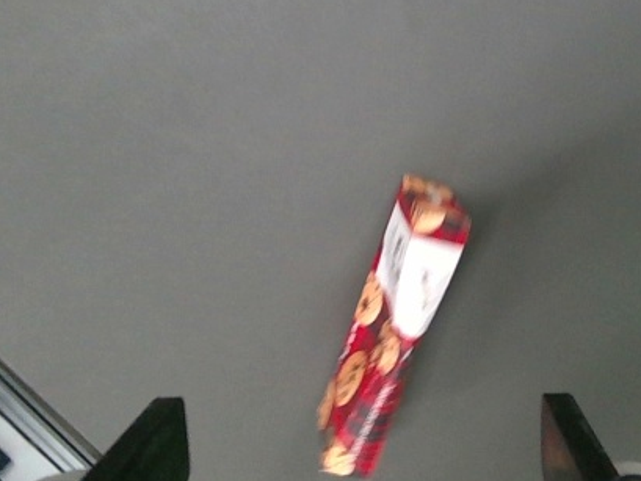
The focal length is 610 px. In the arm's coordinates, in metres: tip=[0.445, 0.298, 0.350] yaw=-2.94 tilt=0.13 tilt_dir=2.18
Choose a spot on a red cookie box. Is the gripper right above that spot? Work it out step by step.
Red cookie box: at (425, 234)
Spot straight below the gripper: (364, 148)
Offset right in the image ≈ 0.042 m
Offset up in the image ≈ -0.045 m
Image right, in the arm's axes = (cos(yaw), sin(yaw)) = (cos(-2.94), sin(-2.94)) = (-0.980, -0.200)
Image up, in the arm's axes = (-sin(yaw), cos(yaw)) = (0.200, -0.980)
Move = offset right * image right + offset up * image up = 0.042 * (-0.980, -0.200) + (-0.045) * (0.200, -0.980) = (-0.050, 0.036) m
Goal = tip + move = (0.445, 0.298) + (-0.050, 0.036) = (0.395, 0.334) m
Distance to move = sqrt((-0.050)^2 + 0.036^2) = 0.062 m
Lined up (within 0.02 m)? 0.062 >= 0.02, so no
